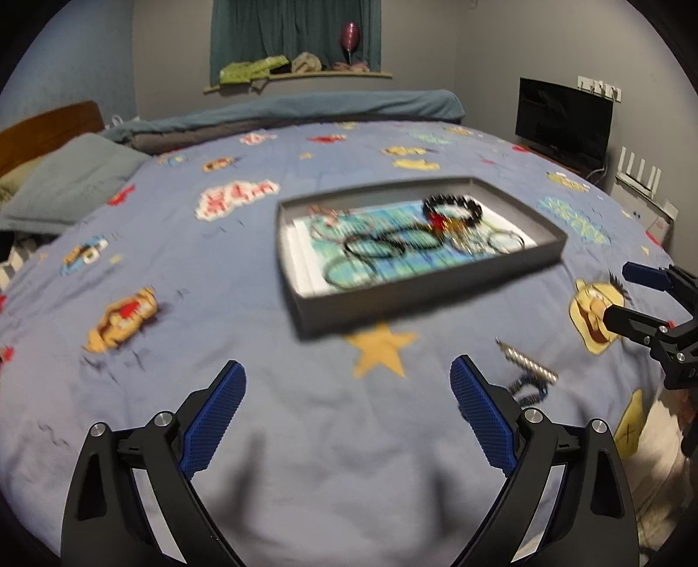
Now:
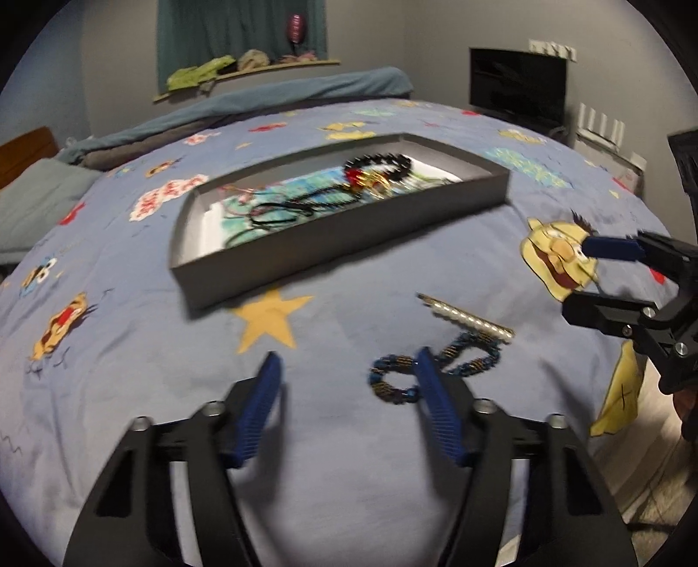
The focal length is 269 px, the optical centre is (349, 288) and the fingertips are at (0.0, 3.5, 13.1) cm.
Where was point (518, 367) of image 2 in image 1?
[558, 402]
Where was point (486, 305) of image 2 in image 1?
[541, 353]
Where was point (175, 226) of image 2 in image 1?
[274, 245]
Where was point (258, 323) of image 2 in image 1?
[372, 353]
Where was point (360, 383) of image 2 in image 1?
[453, 408]
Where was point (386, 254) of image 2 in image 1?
[471, 302]
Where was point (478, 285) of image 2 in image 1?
[537, 336]
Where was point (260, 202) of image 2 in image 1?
[348, 229]
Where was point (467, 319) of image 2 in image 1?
[528, 363]
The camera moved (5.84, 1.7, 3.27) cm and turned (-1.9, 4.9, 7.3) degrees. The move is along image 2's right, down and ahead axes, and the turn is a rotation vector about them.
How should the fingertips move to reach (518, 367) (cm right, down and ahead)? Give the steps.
Match in image 1: (558, 402)
Lens distortion: too large to triangulate
Depth by eye ≈ 12.8 cm
Right of the camera ≈ 9.7 cm
Down from the camera ≈ 4.5 cm
From the fingertips = (right, down, depth) - fingertips = (9.7, 4.5, 12.8) - (0.0, 3.5, 13.1) = (9.7, 1.0, -0.3) cm
Between the fingers? no
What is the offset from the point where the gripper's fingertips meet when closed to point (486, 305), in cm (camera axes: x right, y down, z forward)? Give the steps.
Match in image 1: (541, 353)
Lens distortion: too large to triangulate
Depth by eye ≈ 15.3 cm
Right of the camera ≈ 8.6 cm
Down from the camera ≈ 1.1 cm
From the fingertips = (right, down, depth) - fingertips = (8.6, 1.1, 15.3) - (0.0, 3.5, 13.1) = (8.6, -2.4, 2.2) cm
Between the fingers? no
